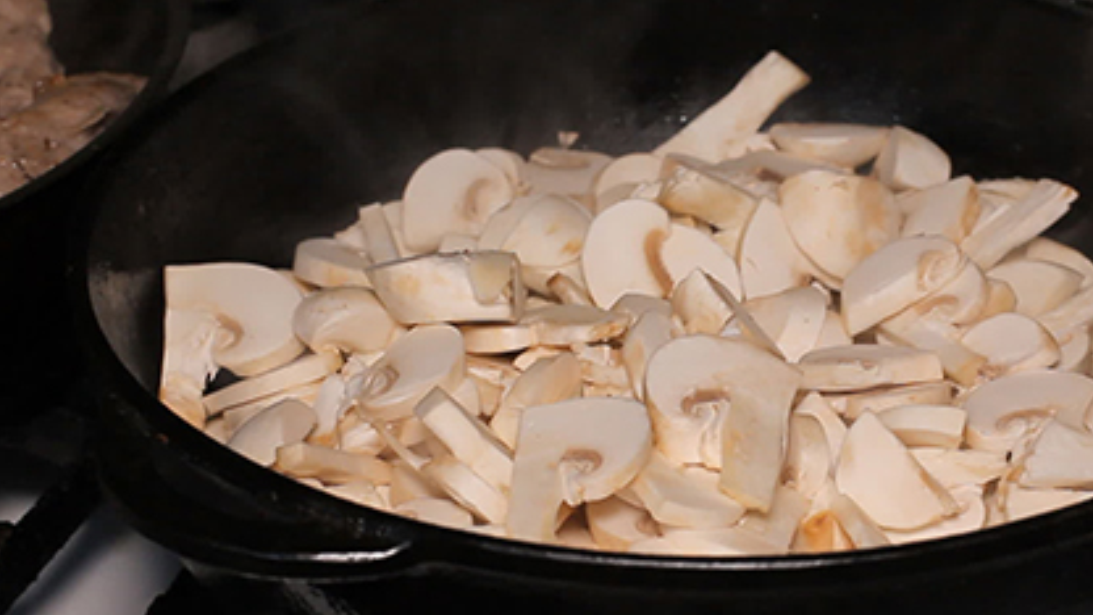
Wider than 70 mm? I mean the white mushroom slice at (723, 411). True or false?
False.
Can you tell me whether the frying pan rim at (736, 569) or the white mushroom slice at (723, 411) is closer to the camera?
frying pan rim
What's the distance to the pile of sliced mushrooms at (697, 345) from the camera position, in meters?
0.519
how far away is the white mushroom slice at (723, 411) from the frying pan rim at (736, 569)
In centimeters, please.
8.2
